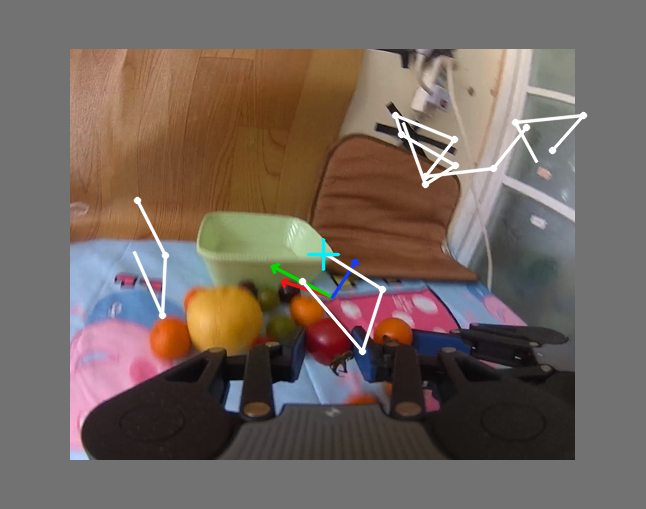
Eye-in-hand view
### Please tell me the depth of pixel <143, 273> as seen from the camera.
27.9 cm

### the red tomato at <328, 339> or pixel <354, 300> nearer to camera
The red tomato at <328, 339>

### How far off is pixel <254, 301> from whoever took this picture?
21.0 cm

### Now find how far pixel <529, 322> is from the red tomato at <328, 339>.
57.7 cm

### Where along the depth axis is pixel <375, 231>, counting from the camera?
53.7 cm

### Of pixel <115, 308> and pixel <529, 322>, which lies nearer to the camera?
Pixel <115, 308>

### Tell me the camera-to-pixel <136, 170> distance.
34.1 cm

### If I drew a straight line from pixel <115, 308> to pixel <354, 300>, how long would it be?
30.0 cm

